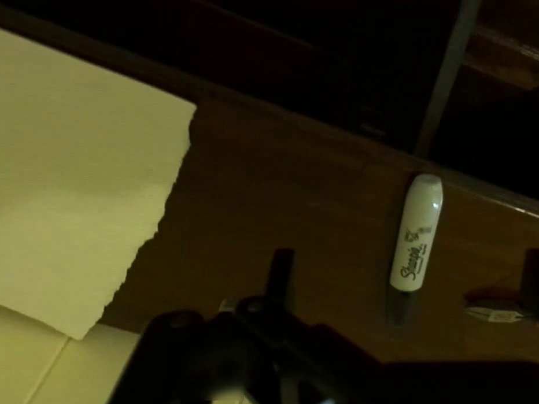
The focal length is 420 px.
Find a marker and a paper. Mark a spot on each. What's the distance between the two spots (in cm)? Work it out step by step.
Marker: pixel (423, 206), depth ≈ 23.1 cm
Paper: pixel (73, 133), depth ≈ 23.6 cm
Difference across the image ≈ 19.7 cm
Depth difference = 23.6 − 23.1 = 0.5 cm
Straight-line distance = √(difference across the image² + depth difference²) = √(19.7² + 0.5²) = 19.7 cm
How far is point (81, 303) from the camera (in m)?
0.353
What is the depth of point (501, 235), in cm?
24.9
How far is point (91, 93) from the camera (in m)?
0.216
